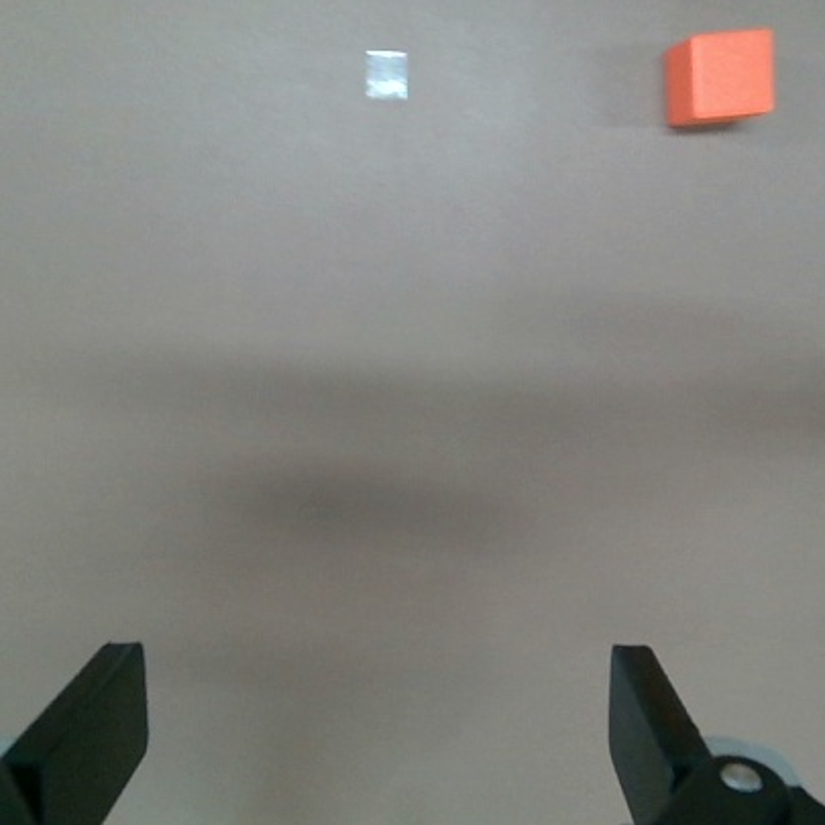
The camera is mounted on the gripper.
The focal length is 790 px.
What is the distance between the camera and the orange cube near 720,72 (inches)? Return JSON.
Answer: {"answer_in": 18.8}
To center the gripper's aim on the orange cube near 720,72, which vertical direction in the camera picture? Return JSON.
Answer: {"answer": "up"}
